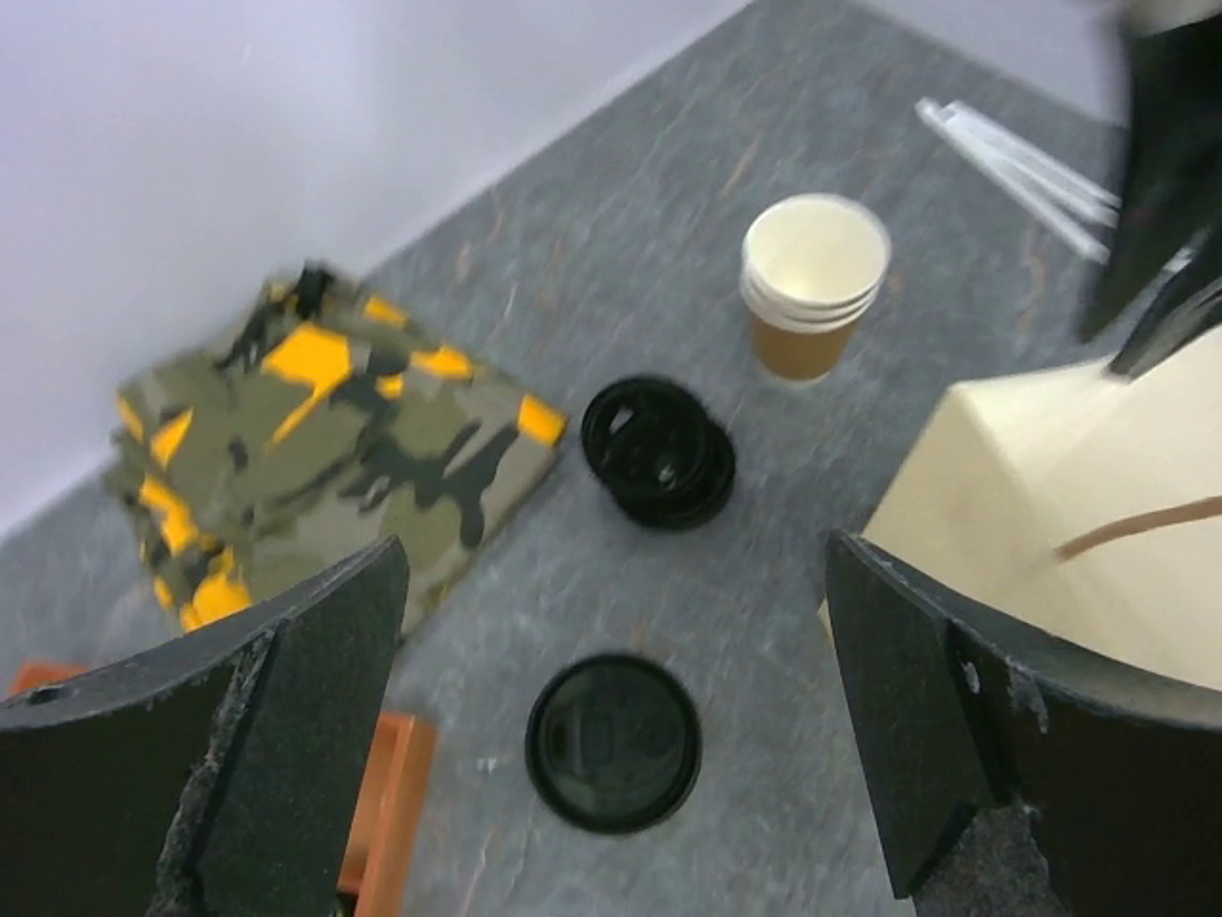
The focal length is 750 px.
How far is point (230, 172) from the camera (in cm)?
52.4
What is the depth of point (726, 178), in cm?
66.5
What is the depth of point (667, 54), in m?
0.745
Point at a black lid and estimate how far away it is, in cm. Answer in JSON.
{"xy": [613, 734], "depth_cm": 36.5}
